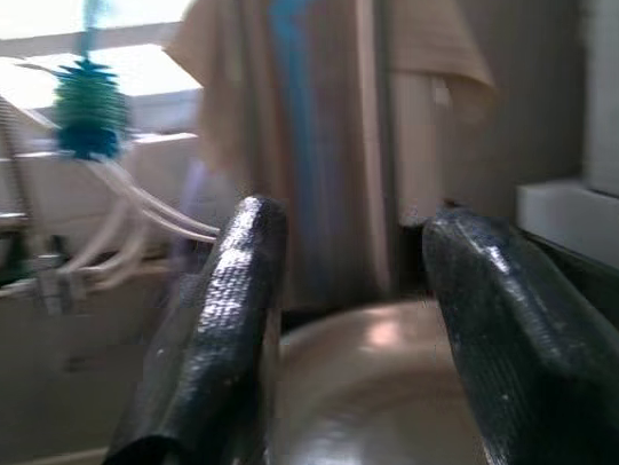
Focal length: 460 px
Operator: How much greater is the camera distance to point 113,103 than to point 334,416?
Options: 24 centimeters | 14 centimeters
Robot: 14 centimeters
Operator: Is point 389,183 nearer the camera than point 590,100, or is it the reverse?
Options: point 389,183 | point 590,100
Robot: point 389,183
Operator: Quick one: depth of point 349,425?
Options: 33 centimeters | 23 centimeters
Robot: 23 centimeters
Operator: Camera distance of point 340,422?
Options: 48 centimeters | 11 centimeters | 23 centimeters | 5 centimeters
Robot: 23 centimeters
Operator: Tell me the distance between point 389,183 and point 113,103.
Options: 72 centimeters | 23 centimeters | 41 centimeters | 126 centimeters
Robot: 23 centimeters
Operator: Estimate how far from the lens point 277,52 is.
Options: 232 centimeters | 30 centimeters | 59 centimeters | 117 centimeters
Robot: 30 centimeters
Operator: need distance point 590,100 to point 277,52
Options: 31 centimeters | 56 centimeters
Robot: 31 centimeters
